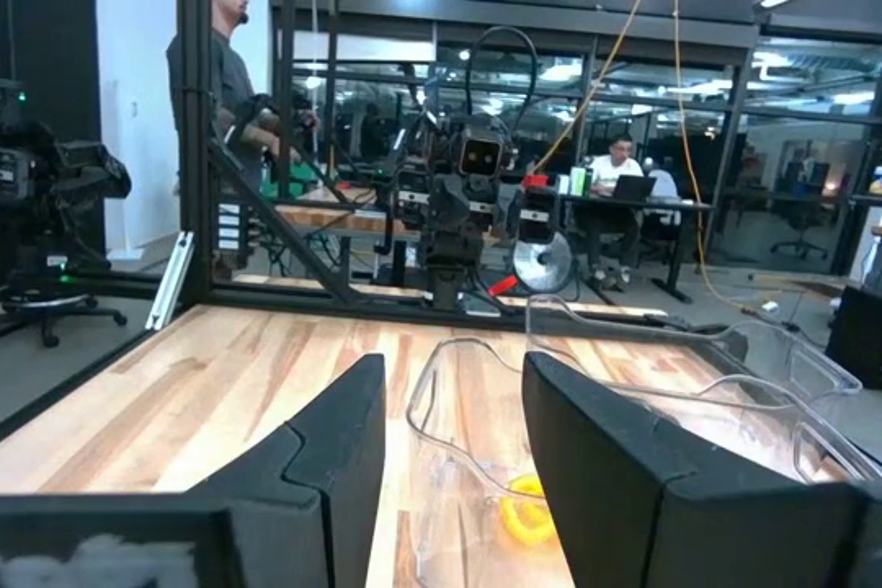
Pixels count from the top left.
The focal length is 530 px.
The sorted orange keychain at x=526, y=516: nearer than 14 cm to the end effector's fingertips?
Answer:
No.
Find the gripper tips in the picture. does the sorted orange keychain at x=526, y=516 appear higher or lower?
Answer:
Lower.
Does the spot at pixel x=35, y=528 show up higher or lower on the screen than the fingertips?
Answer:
Lower.
